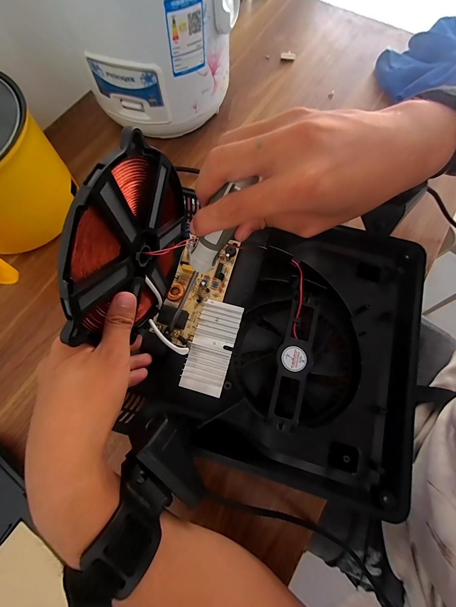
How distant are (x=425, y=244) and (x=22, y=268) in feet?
1.80

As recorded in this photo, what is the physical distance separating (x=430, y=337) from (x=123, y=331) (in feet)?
1.64

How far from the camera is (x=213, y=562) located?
0.18 metres

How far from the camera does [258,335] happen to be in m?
0.28

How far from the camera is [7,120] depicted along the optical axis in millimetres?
305

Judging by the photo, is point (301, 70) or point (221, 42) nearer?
point (221, 42)

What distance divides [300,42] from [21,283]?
63.8cm

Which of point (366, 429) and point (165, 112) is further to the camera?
point (165, 112)

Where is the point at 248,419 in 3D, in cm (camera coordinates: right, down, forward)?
(2.2, 12.2, 27.4)

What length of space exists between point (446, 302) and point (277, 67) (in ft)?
3.38

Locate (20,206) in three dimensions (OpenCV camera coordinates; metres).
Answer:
(-0.233, -0.109, 0.293)

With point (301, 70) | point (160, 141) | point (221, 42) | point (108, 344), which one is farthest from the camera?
point (301, 70)

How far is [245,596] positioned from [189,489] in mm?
75

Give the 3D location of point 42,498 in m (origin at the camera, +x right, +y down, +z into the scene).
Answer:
(-0.097, 0.103, 0.138)

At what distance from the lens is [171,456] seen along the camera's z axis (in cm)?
19.1

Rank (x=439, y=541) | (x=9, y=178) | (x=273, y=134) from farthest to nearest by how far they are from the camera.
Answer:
(x=9, y=178) > (x=439, y=541) > (x=273, y=134)

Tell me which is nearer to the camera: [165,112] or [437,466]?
[437,466]

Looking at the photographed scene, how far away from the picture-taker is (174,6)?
0.26m

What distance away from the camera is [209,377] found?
27.4 cm

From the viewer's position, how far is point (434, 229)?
362mm

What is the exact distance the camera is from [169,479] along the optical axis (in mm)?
184

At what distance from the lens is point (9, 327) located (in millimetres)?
318

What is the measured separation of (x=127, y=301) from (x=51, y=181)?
230 millimetres
